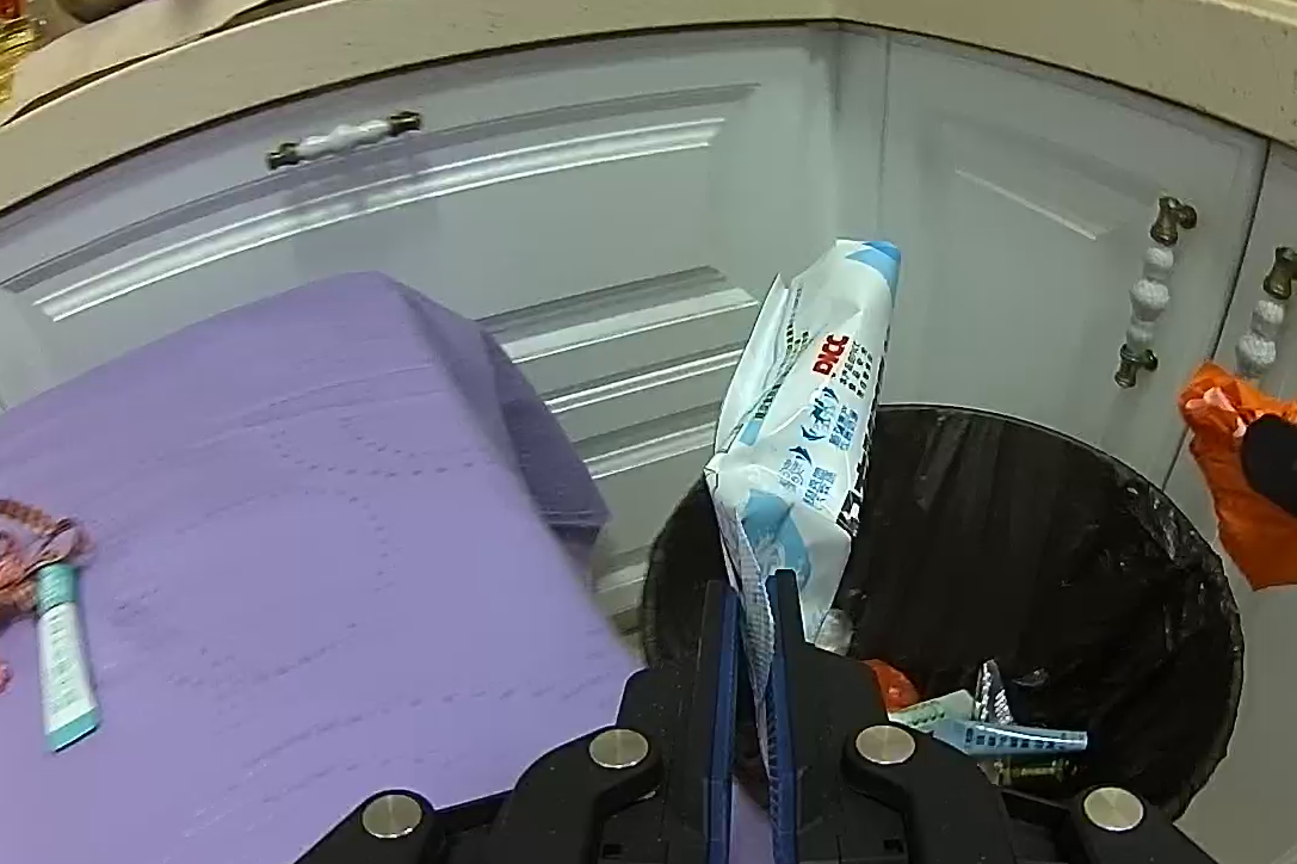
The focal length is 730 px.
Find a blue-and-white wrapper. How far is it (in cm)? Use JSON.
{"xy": [815, 443], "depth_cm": 14.3}
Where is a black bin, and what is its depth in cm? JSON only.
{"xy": [1155, 526], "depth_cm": 33.5}
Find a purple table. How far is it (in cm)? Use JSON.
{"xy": [260, 526], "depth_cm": 22.3}
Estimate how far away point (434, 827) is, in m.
0.063
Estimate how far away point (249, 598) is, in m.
0.196
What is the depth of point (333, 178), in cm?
46.2
